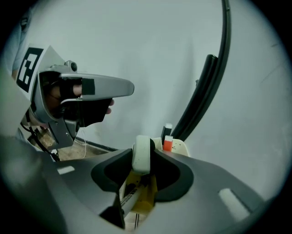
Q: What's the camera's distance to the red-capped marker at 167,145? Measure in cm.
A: roughly 11.5 cm
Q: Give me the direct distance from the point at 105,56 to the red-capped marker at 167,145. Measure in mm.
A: roughly 565 mm
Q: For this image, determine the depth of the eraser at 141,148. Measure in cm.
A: roughly 9.4 cm
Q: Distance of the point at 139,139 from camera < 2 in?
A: no
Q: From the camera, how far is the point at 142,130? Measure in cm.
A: roughly 61.5 cm
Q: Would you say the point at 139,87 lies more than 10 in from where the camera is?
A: yes
